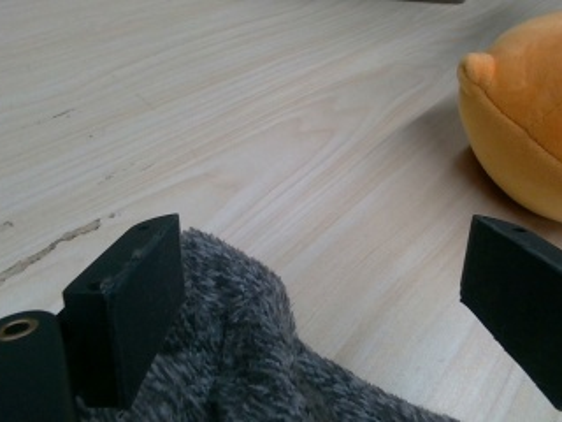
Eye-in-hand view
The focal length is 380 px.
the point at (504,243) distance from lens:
8.2 cm
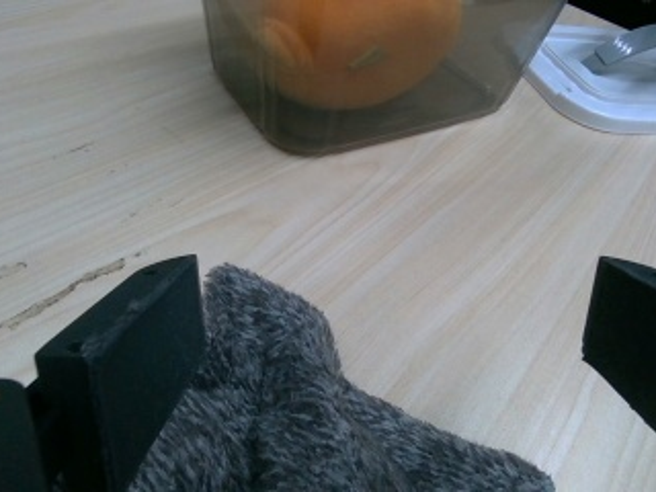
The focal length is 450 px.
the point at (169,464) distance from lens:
10.9 cm
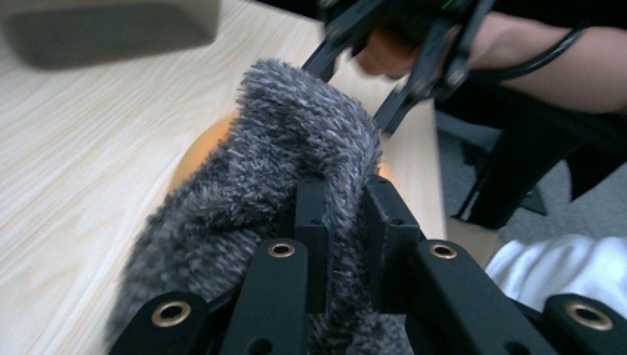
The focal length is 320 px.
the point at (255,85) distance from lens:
8.8 cm
